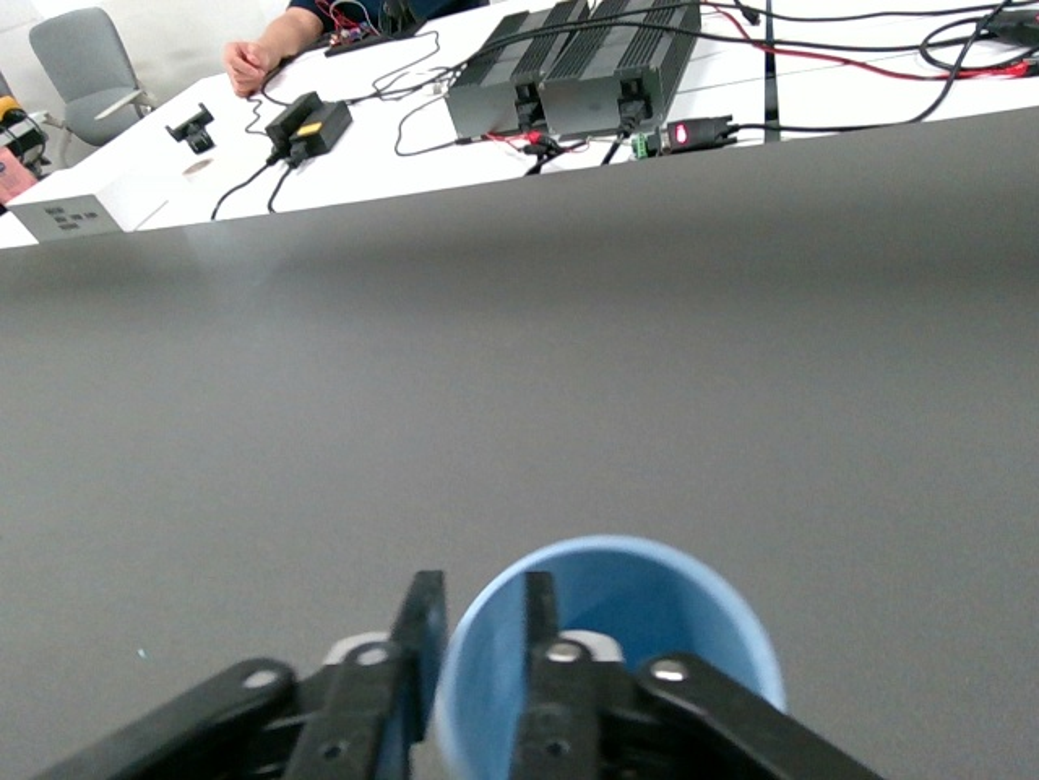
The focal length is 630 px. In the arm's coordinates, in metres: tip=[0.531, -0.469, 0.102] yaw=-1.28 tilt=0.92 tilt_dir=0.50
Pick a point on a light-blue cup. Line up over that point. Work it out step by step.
Light-blue cup: at (640, 592)
Going straight down, the gripper lands at: (485, 635)
Offset right in the picture ≈ 0.041 m
Offset up in the picture ≈ 0.009 m
Picture right, in the arm's axes = (cos(yaw), sin(yaw)) = (cos(-1.28), sin(-1.28)) = (0.287, -0.958)
Picture up, in the arm's axes = (-sin(yaw), cos(yaw)) = (0.958, 0.287)
Move = offset right * picture right + offset up * picture up = 0.041 * (0.287, -0.958) + 0.009 * (0.958, 0.287) = (0.020, -0.037) m
Goal = tip + move = (0.531, -0.469) + (0.020, -0.037) = (0.551, -0.506) m
Distance to move = sqrt(0.020^2 + (-0.037)^2) = 0.042 m
Lined up to begin with (within 0.02 m)? 0.042 >= 0.02, so no
